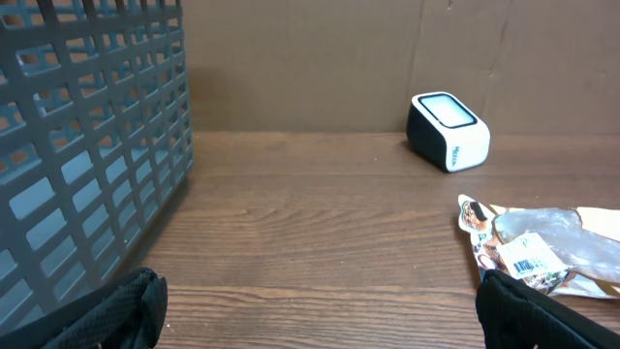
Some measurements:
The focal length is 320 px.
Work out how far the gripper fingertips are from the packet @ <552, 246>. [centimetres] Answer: 30.3
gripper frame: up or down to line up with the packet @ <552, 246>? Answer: down
